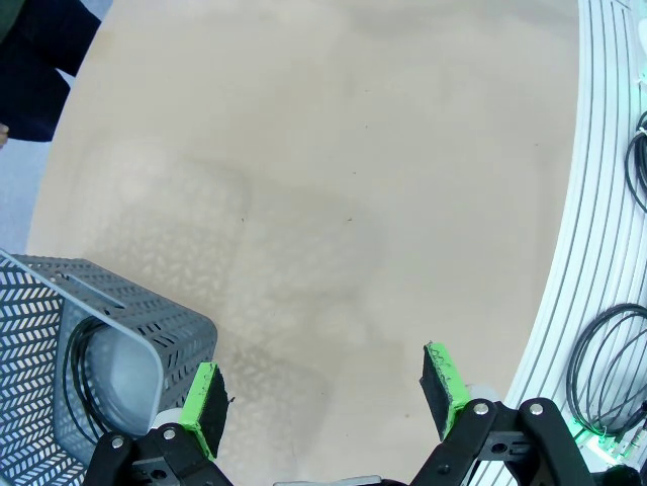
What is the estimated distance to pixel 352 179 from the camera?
33.4cm

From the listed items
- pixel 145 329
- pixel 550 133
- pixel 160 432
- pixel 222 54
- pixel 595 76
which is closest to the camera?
pixel 160 432

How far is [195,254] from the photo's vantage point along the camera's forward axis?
348mm

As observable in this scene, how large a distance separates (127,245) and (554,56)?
20.35 inches

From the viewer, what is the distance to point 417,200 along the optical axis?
1.077ft

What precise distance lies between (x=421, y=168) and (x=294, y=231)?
13.2 centimetres

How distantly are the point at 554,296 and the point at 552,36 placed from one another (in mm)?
354

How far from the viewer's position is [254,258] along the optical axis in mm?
342

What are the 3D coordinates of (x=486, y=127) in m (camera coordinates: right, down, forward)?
(0.161, -0.118, 0.322)

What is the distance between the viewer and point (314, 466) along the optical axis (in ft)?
1.107

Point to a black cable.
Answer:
(76,378)

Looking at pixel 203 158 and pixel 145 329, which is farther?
pixel 203 158

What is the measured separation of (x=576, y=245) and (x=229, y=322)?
0.488 meters

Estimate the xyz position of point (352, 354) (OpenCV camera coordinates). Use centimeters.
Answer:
(2.8, 10.1, 33.4)

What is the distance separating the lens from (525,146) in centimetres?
31.8

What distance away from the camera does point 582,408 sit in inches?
17.38

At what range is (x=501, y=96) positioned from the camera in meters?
0.320

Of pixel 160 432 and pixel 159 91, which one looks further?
pixel 159 91
